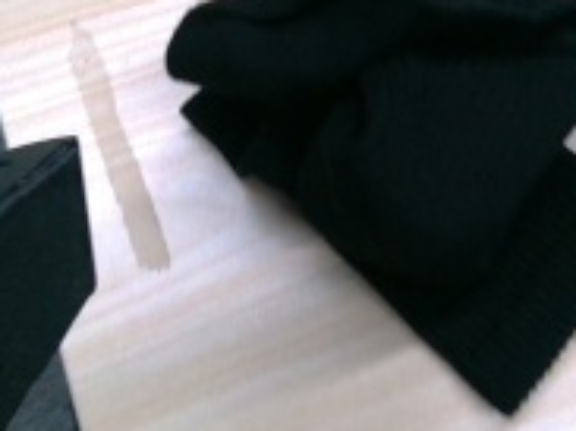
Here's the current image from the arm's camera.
measured depth of the black sock located at <417, 139>:
6.6 inches.
the surface at <520, 139> vs the surface at <86, 86> nearer:
The surface at <520, 139>.
depth excess of the surface at <152, 92> over the surface at <328, 410>:
1.2 inches.
the surface at <221, 300> camera distance:
8.0 inches.
